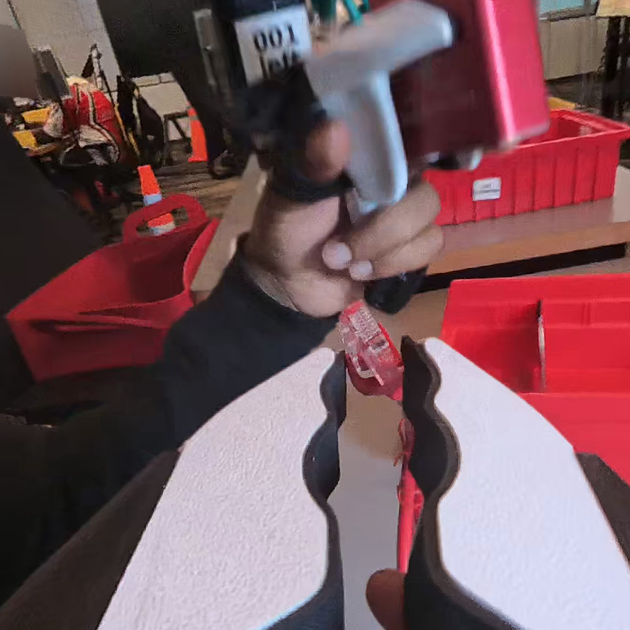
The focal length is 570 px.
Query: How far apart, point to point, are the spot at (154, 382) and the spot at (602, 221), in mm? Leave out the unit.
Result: 707
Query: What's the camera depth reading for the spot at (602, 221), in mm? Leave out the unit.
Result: 806
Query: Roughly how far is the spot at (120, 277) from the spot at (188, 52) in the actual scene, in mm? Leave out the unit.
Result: 4715
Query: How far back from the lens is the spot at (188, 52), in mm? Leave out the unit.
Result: 5427
